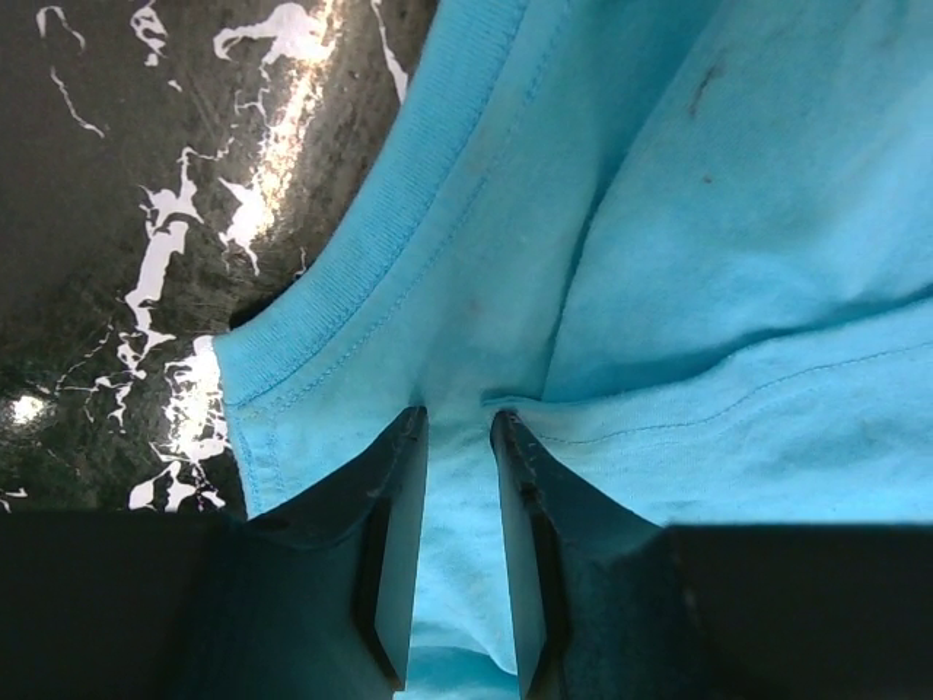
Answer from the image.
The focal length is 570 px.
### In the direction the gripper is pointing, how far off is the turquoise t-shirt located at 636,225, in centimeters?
1.3 centimeters.

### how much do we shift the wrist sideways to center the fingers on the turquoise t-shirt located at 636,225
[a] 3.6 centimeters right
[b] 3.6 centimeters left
a

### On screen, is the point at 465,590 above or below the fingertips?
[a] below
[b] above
a

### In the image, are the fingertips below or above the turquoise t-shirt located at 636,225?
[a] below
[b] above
a

